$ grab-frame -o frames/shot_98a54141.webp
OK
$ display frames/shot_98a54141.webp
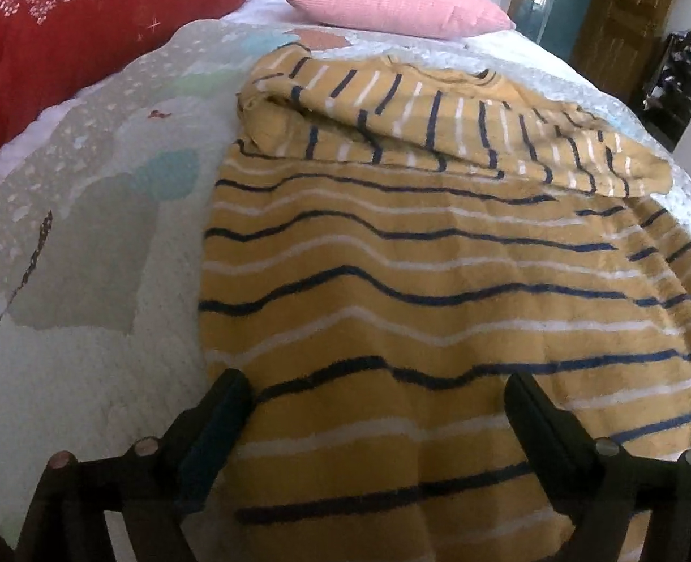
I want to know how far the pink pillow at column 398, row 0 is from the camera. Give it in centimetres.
around 43.0 cm

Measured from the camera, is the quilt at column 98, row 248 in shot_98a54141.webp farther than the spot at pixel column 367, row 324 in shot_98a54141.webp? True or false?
true

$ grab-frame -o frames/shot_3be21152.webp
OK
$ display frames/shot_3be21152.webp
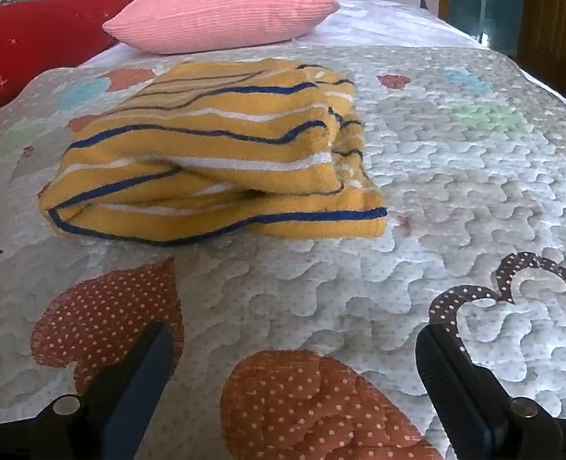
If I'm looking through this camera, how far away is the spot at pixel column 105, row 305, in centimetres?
around 18.0 cm

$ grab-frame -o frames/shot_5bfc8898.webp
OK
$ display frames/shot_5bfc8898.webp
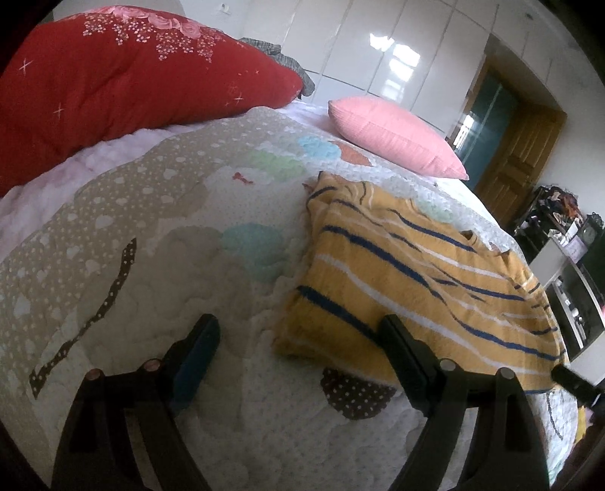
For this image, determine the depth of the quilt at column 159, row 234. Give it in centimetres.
around 14.1 cm

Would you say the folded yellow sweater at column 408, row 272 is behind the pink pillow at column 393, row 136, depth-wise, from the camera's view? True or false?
false

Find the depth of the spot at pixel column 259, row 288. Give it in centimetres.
around 14.0 cm

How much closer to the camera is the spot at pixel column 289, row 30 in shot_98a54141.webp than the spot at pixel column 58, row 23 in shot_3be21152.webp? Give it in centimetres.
23.4 cm

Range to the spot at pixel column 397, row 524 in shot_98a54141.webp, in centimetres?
around 7.7 cm

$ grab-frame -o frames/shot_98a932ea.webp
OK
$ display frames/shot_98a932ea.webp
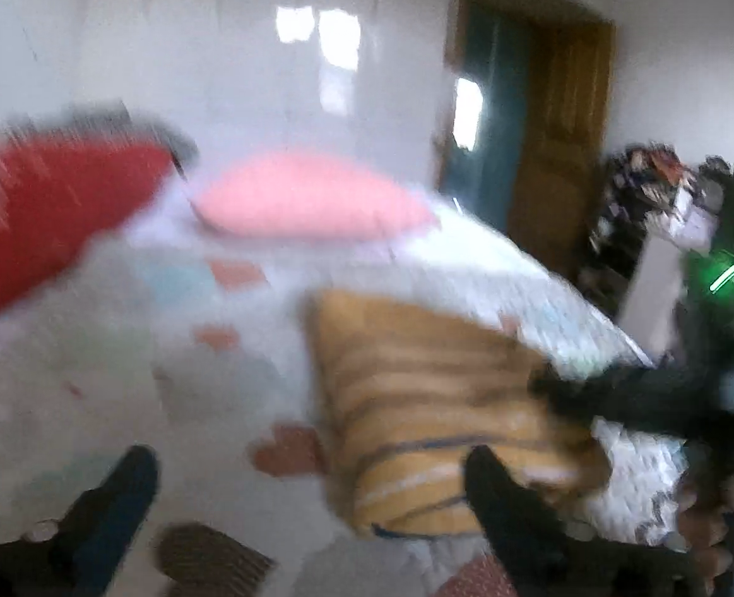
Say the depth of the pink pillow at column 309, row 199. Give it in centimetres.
around 58.8 cm

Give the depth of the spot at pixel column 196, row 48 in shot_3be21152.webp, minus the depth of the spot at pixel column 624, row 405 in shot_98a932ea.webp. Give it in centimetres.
41.0 cm

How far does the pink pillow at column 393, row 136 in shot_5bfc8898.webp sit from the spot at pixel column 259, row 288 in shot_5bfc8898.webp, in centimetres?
around 51.3 cm

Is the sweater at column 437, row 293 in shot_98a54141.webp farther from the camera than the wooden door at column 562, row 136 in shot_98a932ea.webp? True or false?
false

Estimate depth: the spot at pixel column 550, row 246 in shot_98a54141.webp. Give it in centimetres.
around 17.0 cm

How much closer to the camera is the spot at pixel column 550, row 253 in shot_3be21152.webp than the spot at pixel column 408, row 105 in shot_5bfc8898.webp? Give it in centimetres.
137.0 cm

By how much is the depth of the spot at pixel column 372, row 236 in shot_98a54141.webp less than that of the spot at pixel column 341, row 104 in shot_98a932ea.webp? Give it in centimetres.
176.6 cm

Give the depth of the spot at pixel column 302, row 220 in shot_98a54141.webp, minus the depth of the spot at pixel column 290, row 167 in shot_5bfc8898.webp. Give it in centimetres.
-14.0 cm

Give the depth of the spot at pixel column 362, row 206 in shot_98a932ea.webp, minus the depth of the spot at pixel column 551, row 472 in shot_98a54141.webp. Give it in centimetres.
54.3 cm

